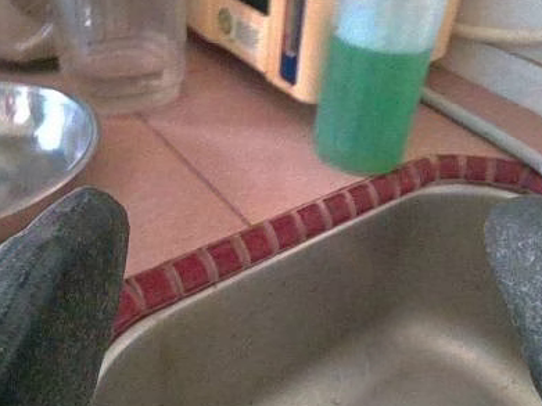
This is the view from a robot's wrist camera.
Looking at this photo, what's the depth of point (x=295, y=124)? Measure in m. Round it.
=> 0.39 m
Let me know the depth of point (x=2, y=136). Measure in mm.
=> 345 mm
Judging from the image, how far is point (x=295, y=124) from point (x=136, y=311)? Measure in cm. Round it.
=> 19 cm
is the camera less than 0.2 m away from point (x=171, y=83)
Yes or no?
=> No
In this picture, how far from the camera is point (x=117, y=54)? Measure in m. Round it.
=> 0.36 m
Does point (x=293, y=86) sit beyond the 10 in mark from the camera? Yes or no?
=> Yes
